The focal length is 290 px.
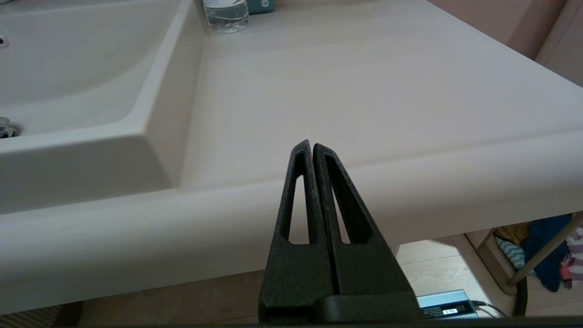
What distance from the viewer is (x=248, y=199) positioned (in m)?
0.20

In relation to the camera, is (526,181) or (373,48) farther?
(373,48)

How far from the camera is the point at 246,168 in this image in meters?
0.23

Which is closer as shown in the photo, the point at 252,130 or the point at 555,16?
the point at 252,130

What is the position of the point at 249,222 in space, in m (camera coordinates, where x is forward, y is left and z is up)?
(0.198, 0.029, -0.039)

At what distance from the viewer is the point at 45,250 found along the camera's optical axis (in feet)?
0.62

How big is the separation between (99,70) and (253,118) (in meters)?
0.31

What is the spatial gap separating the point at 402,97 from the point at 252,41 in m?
0.23

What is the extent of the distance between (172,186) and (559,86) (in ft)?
1.18

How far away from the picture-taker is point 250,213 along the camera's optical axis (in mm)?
198

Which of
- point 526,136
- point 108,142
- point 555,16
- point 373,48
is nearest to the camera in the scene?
point 108,142

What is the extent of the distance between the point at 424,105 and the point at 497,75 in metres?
0.10

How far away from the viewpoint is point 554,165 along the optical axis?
0.709 feet

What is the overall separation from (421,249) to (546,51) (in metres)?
0.69

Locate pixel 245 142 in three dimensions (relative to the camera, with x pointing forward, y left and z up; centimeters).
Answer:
(25.5, 4.1, 2.0)

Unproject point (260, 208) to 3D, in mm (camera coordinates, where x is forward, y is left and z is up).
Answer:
(199, 22, -29)

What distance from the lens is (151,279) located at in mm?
212

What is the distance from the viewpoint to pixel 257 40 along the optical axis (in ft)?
1.33

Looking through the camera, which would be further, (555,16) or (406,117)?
(555,16)

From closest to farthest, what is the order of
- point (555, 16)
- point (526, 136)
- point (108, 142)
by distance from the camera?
point (108, 142) → point (526, 136) → point (555, 16)

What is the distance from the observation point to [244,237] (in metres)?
0.20

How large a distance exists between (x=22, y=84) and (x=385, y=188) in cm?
53.9

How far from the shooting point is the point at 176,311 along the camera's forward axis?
0.89 m
